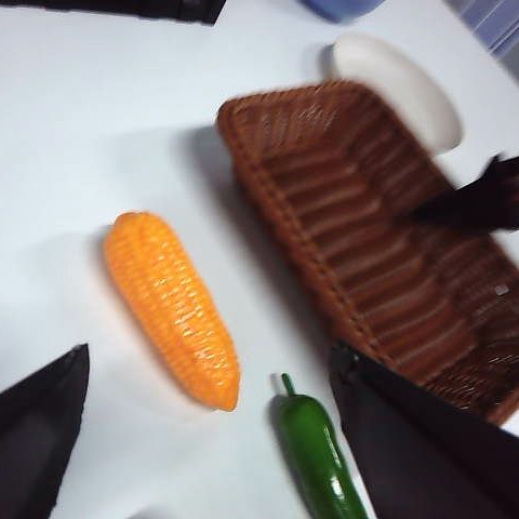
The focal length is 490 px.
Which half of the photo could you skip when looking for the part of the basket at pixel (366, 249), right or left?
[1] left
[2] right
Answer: [1] left
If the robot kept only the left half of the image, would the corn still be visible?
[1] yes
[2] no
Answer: [1] yes
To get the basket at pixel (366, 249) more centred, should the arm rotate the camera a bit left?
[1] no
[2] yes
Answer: [1] no
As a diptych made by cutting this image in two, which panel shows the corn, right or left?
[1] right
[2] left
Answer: [2] left
